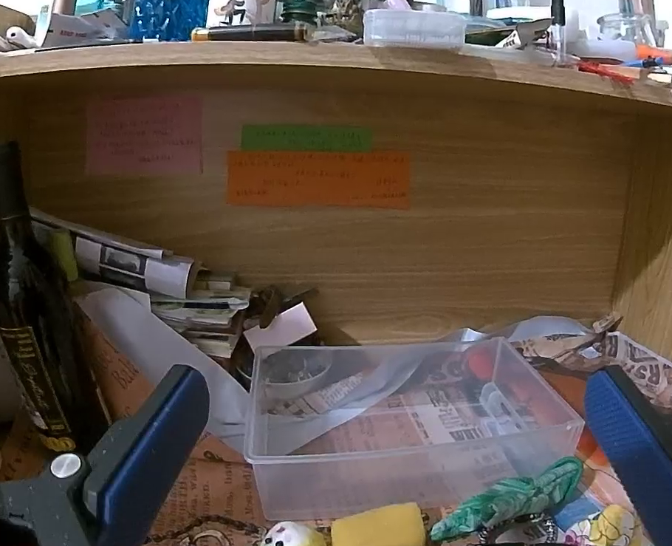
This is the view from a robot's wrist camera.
Would you say the yellow foam block lies more than 6.6 in from where the camera is? Return JSON.

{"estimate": true}

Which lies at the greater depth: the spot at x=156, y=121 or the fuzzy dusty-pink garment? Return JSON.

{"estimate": null}

